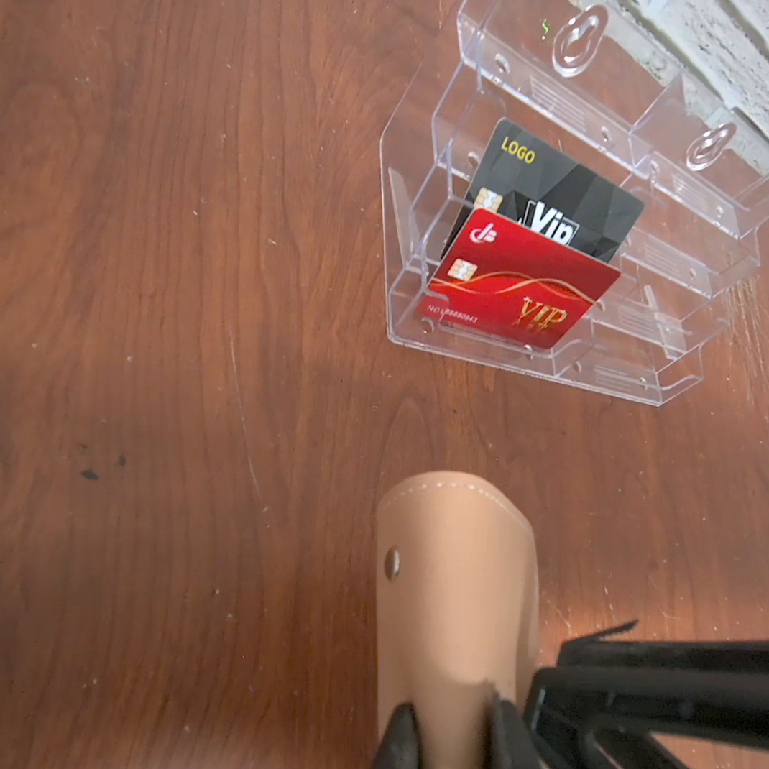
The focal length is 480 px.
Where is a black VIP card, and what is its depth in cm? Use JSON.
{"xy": [532, 184], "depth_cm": 19.3}
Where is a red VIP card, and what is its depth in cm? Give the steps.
Position in the image: (518, 285)
Opposite edges: (498, 335), (544, 235)
Size in the image = √((544 − 498)² + (335 − 235)²) = 110 px
Real size ≈ 5.2 cm
Depth = focal length × real size / size in the image = 480 × 5.2 / 110 = 22.7 cm
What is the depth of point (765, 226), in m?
0.524
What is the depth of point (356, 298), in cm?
20.7
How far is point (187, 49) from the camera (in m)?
0.191
